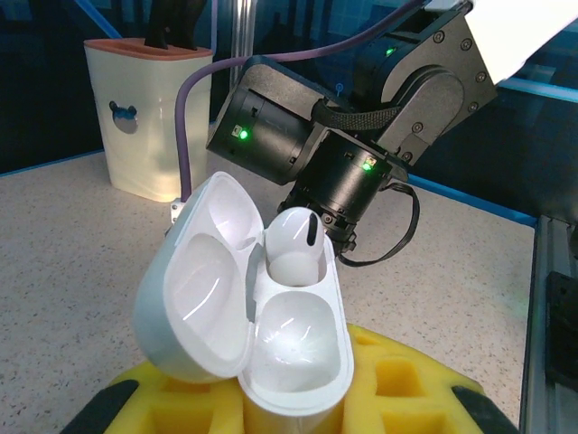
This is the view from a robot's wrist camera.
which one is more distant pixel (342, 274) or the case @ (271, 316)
Pixel (342, 274)
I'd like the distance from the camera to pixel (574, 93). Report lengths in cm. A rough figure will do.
Approx. 56 cm
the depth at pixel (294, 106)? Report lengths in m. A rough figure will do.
Approx. 0.21 m
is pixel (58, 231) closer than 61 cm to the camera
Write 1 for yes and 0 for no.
1
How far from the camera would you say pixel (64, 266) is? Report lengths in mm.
Approx. 380 mm
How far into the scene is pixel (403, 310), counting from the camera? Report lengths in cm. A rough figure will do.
Approx. 39 cm
